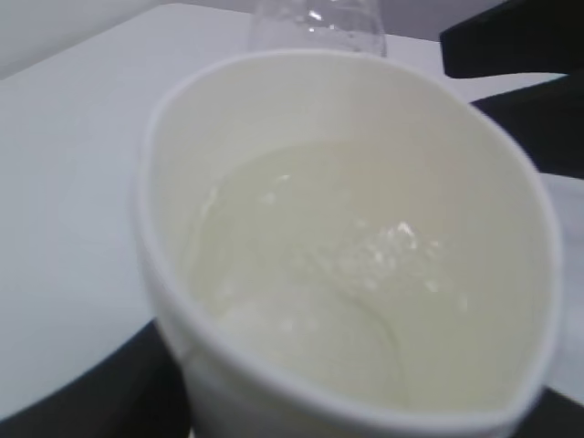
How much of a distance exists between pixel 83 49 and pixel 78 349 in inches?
14.00

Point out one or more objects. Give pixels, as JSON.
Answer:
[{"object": "water", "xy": [310, 265]}]

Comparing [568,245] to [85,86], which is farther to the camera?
[85,86]

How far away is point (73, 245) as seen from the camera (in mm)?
244

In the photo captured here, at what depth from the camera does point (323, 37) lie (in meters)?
0.487

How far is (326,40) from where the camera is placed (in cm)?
48.0

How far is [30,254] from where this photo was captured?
9.38 inches

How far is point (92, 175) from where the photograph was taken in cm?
29.3

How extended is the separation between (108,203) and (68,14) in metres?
0.302

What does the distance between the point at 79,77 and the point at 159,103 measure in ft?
0.309

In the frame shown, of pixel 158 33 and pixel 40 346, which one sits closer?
pixel 40 346

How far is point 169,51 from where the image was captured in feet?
1.490

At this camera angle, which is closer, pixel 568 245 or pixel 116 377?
pixel 116 377

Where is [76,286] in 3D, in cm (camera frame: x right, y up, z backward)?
(-10.6, -4.1, -22.2)

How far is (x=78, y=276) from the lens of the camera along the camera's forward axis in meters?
0.227

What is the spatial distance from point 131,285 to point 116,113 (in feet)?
0.601

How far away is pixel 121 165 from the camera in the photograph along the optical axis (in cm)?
30.2

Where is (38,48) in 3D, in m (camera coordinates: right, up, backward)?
(-0.251, 0.154, -0.449)
